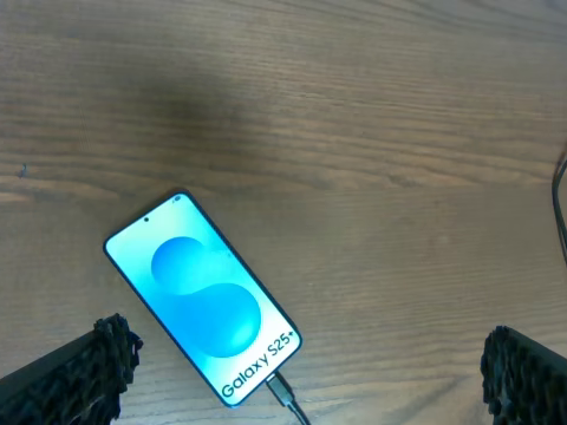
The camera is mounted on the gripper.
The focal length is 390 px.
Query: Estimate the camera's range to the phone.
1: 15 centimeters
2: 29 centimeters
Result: 2
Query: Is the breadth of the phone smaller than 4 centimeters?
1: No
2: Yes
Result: 1
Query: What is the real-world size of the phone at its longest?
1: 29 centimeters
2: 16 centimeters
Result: 2
